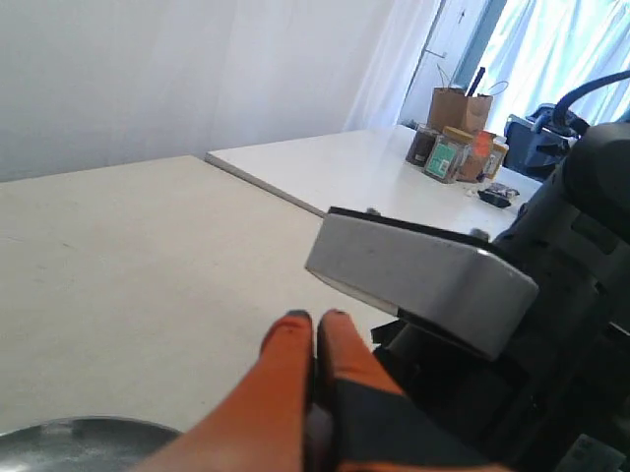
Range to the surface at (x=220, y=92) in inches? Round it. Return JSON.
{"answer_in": 45}
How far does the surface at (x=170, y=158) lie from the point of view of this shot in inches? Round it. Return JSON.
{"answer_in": 42}
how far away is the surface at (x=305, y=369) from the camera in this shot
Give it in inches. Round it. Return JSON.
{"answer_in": 4}
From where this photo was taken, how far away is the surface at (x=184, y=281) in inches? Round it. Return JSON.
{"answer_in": 25}
